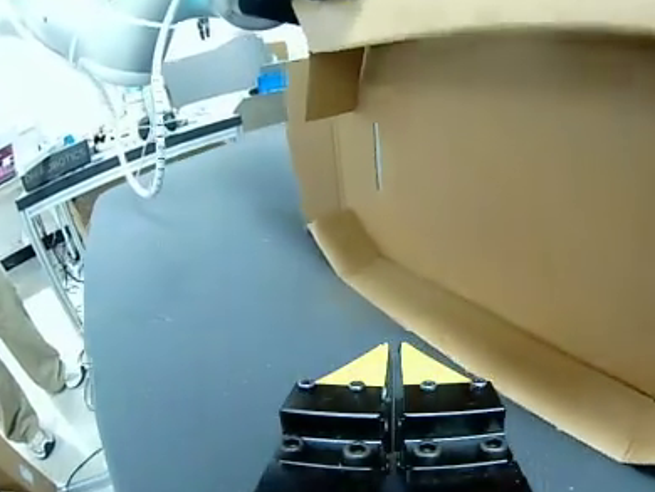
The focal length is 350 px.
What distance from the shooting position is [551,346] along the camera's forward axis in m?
0.138

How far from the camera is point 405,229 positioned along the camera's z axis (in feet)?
0.687

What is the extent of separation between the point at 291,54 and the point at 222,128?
238.4cm

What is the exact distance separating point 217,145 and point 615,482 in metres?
1.451

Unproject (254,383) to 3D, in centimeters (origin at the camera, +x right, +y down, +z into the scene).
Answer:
(-3.7, 6.6, 16.0)

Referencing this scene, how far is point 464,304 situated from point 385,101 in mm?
122

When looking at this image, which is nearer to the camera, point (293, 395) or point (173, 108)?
point (293, 395)

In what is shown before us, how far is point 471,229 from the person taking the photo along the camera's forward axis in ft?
0.532

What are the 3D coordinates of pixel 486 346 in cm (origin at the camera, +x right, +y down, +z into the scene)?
(7.3, 4.9, 15.1)

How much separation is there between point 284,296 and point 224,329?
44mm

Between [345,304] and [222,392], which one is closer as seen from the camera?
[222,392]

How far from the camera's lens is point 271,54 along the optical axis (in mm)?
2958

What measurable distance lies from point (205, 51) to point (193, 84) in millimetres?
343

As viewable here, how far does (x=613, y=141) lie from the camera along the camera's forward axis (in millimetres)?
84

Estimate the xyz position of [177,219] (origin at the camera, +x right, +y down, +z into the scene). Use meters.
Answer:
(-0.167, -0.027, 0.364)

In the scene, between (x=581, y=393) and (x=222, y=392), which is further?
(x=222, y=392)

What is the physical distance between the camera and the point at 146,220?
1.241ft

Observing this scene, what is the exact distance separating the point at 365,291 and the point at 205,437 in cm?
12.2

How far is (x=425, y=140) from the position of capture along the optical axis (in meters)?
0.169

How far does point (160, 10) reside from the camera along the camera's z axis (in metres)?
0.288

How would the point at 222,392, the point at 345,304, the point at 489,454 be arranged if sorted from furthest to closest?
the point at 345,304
the point at 222,392
the point at 489,454

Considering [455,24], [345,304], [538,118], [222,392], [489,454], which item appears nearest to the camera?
[489,454]

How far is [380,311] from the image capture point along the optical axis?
7.54 inches
